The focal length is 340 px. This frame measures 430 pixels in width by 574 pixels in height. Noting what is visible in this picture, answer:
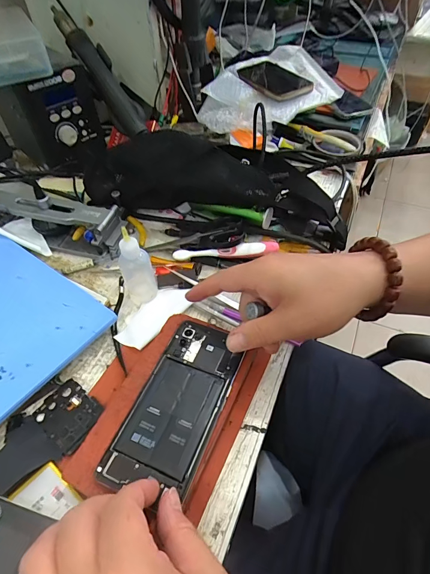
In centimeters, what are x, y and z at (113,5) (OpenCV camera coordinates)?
(-16.3, -45.3, 55.0)

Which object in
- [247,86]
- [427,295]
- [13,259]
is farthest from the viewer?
[247,86]

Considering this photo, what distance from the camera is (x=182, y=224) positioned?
19.99 inches

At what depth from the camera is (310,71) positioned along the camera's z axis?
0.685 meters

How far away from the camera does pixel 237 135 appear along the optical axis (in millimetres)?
618

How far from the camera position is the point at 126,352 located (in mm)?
366

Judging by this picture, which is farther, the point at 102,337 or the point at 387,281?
the point at 102,337

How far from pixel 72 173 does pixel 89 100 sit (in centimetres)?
12.1

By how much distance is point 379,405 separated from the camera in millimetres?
482

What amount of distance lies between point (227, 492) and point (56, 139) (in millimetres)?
562

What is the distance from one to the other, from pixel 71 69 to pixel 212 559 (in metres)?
0.624

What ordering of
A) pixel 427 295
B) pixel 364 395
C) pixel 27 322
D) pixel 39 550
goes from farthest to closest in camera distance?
pixel 364 395
pixel 27 322
pixel 427 295
pixel 39 550

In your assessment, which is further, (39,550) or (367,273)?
(367,273)

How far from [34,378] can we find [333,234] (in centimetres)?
39.3

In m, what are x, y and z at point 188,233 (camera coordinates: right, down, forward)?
(-0.039, -0.077, 0.492)

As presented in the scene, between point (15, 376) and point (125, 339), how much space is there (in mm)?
110

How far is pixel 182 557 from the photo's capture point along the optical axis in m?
0.199

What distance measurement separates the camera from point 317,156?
2.018ft

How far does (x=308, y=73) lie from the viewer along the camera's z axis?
0.688 meters

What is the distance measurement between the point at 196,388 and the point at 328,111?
0.661 meters

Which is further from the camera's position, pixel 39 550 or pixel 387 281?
pixel 387 281

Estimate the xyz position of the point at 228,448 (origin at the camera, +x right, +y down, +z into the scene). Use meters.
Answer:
(0.012, 0.145, 0.308)

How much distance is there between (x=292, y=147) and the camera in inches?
25.52
